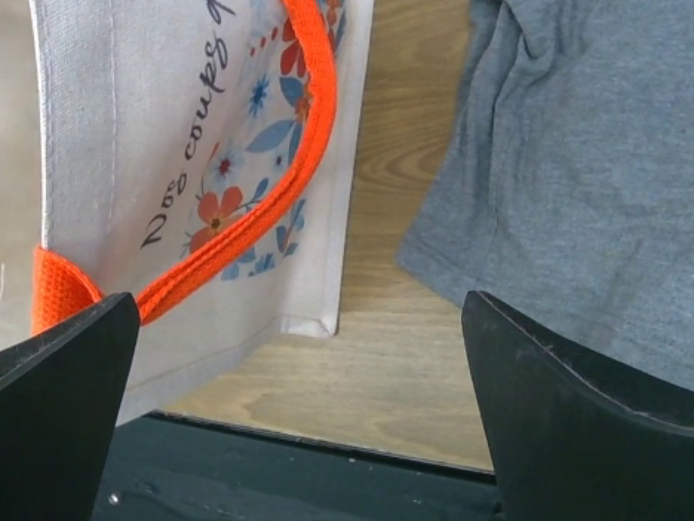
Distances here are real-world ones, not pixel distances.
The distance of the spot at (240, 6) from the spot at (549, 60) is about 0.17 meters.
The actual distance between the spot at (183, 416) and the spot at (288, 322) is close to 0.15 meters.
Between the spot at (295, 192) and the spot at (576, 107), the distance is 0.15 meters.
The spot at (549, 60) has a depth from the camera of 0.30 meters.
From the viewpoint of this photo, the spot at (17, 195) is 0.32 meters away.
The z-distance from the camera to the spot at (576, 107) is 0.29 meters.
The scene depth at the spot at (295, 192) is 0.24 meters.
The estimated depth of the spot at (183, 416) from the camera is 0.48 meters.
